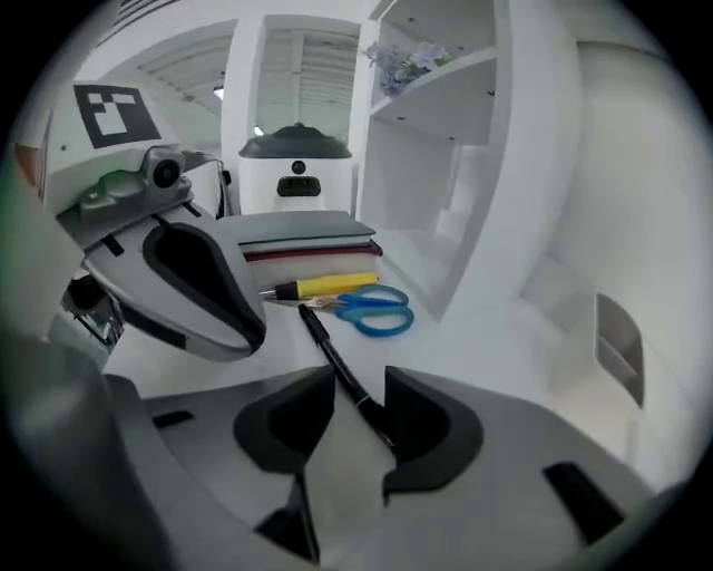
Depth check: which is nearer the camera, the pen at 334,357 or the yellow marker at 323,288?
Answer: The pen.
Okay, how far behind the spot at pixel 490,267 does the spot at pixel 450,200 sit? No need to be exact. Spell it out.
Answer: Two hundred forty-seven millimetres.
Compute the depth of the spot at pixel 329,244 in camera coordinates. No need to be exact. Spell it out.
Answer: One hundred seventy-six millimetres.
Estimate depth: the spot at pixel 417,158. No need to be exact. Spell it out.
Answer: Three hundred three millimetres.
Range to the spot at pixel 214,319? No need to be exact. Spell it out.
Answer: Sixty-eight millimetres.
